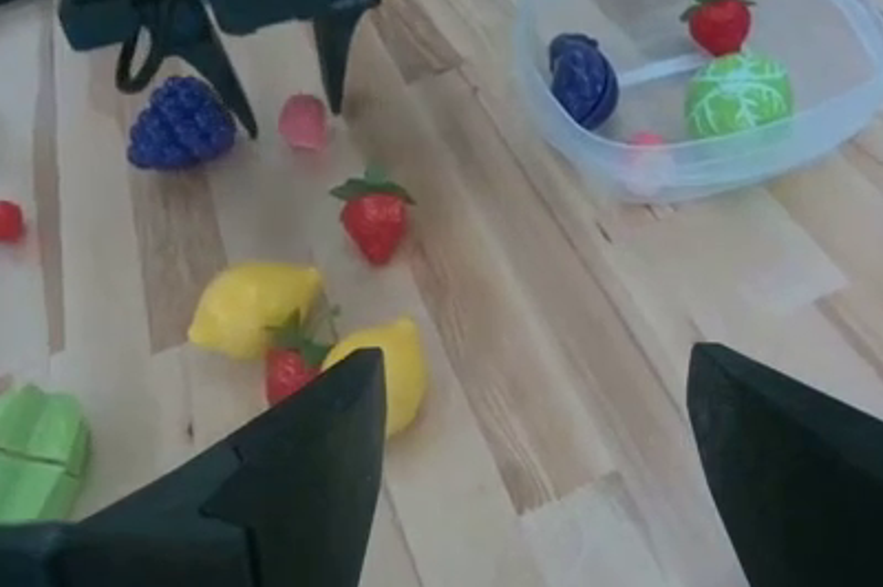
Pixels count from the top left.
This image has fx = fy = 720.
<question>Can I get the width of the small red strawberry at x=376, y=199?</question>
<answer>I'd put it at 0.034 meters.</answer>
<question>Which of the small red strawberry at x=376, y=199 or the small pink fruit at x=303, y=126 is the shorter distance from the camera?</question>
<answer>The small red strawberry is nearer.</answer>
